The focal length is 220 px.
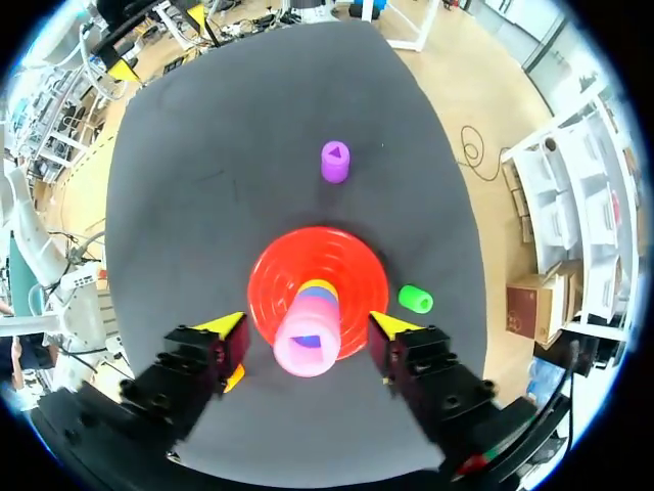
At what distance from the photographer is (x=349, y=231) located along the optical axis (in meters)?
0.27

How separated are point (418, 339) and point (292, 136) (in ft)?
0.95

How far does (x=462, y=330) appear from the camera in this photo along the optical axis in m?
0.24

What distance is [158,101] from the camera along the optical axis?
32.0 cm

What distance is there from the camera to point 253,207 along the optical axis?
0.921 feet

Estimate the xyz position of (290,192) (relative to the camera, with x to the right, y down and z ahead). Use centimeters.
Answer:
(-3.2, -6.1, 27.8)

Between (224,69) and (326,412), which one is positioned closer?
(326,412)

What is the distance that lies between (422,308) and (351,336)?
8.8 centimetres

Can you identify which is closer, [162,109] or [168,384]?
[168,384]

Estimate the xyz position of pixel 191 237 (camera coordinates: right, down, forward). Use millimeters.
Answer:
(-184, -2, 286)

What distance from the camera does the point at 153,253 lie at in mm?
291

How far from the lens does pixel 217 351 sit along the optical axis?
75 mm

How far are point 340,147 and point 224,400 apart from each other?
41.6 centimetres

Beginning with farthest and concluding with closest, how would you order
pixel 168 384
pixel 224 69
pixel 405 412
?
pixel 224 69 → pixel 405 412 → pixel 168 384

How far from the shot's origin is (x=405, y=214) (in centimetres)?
26.4

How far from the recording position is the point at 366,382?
24.9 cm

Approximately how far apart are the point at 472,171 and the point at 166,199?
142.2cm

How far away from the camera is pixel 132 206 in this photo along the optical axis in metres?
0.30

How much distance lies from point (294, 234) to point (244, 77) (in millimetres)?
317

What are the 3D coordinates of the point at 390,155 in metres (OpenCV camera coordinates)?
(0.105, -0.115, 0.270)

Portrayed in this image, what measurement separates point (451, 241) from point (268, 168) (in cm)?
27.2

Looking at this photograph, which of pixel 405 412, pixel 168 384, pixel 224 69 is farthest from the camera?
pixel 224 69

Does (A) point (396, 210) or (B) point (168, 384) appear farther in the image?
(A) point (396, 210)
